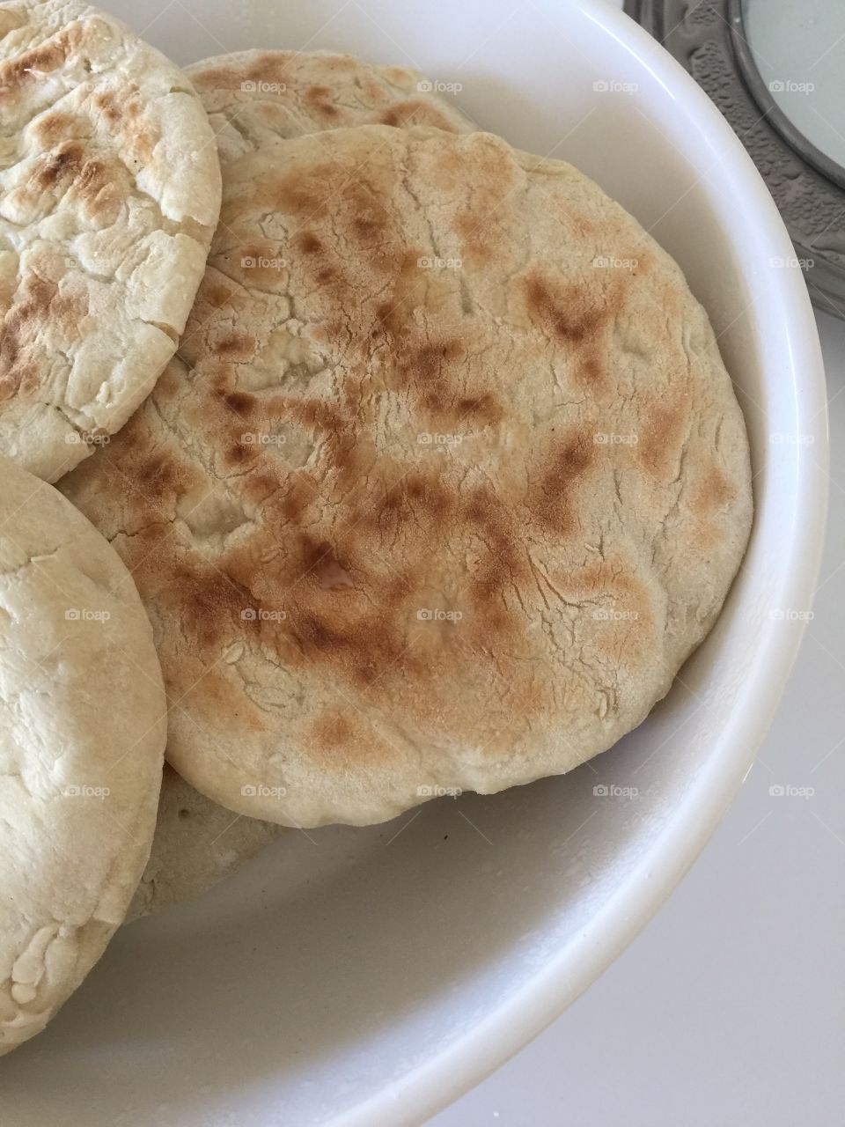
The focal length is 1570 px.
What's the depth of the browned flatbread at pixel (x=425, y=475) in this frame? Roughly 371mm.
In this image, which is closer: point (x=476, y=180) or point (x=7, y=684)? Point (x=7, y=684) sits closer.
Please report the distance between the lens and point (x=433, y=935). It's 377mm away.
